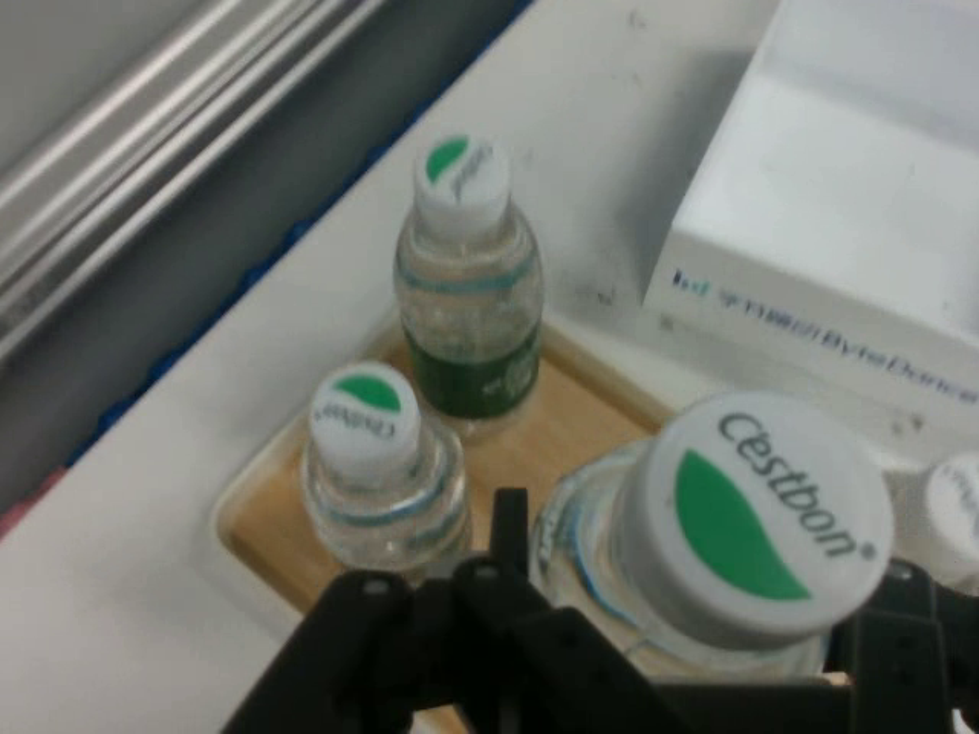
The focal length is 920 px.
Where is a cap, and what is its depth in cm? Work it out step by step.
Location: (464, 172)
Opposite edges: (462, 135), (462, 237)
Size in pixels = 237 - 135 = 102 px
Real size ≈ 3.4 cm
Distance from the camera = focal length · real size / size in pixels = 920 · 3.4 / 102 = 30.7 cm
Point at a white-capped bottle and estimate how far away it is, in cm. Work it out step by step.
Location: (467, 260)
Opposite edges: (399, 298), (540, 271)
Size in pixels = √((540 - 399)² + (298 - 271)²) = 144 px
Real size ≈ 5.5 cm
Distance from the camera = focal length · real size / size in pixels = 920 · 5.5 / 144 = 35.1 cm
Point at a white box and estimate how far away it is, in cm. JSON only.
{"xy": [820, 248], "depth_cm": 50.4}
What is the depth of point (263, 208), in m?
0.696
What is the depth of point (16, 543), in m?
0.435
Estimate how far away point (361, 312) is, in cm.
48.7
